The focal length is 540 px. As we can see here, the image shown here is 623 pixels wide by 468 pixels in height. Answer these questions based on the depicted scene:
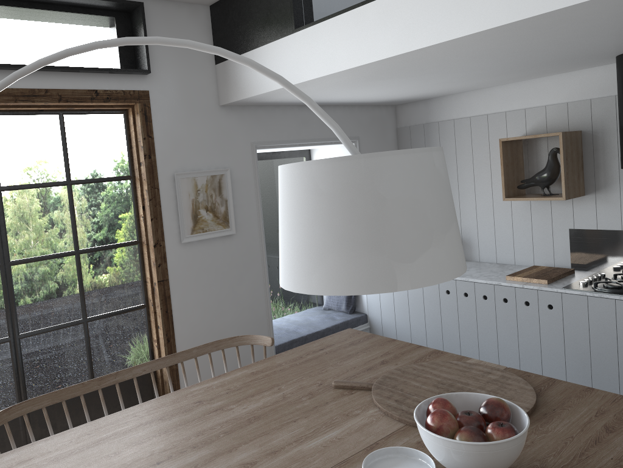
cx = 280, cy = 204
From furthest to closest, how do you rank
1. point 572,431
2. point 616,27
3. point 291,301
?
point 291,301, point 616,27, point 572,431

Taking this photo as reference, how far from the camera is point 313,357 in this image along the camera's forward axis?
2600mm

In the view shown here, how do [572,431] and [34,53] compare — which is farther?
[34,53]

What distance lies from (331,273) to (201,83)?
2844 mm

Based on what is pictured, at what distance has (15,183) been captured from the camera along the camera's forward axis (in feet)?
10.3

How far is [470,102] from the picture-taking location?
14.3 feet

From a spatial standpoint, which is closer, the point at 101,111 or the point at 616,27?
the point at 616,27

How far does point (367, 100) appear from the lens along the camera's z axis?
437cm

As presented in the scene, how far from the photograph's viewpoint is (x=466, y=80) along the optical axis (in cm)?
367

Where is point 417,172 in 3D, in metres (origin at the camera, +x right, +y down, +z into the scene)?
(0.29, -0.07, 1.14)

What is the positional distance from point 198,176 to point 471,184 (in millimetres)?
2270

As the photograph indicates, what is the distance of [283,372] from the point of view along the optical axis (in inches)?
96.1

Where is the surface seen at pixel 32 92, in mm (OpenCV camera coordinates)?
(-1406, -638, 3045)

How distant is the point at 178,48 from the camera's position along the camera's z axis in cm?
361

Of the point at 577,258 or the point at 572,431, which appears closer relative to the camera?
the point at 572,431

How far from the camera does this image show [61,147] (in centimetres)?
328

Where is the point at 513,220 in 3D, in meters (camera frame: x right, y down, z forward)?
(1.82, 0.12, 4.18)

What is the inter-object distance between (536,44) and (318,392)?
193 cm

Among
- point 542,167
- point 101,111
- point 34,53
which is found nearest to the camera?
point 34,53

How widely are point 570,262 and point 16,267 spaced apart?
12.2ft

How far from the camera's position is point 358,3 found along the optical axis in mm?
2694

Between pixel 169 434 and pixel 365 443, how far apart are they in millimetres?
710

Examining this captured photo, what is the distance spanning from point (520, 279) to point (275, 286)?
2.07 meters
